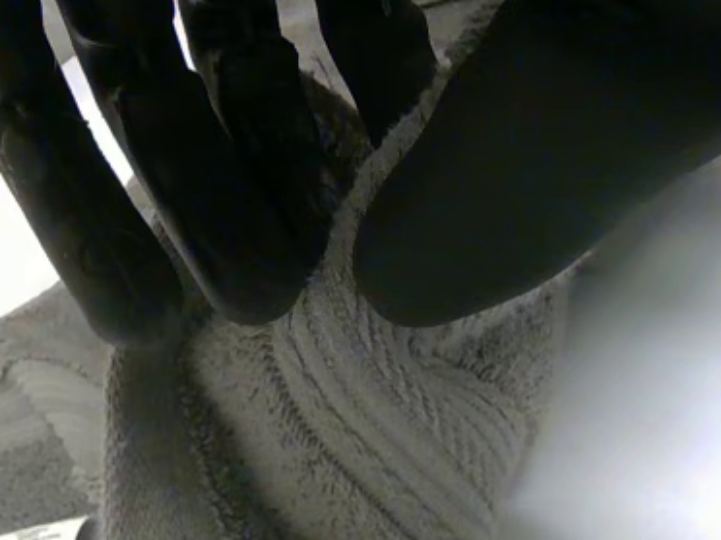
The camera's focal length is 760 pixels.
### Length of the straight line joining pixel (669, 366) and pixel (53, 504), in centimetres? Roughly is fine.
about 21cm

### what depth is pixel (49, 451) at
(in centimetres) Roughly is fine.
about 28cm

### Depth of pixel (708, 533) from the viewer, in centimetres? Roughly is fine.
about 17cm

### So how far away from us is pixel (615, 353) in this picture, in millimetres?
about 208mm

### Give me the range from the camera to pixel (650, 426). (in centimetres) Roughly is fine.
about 19cm

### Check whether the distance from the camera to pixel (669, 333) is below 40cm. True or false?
true

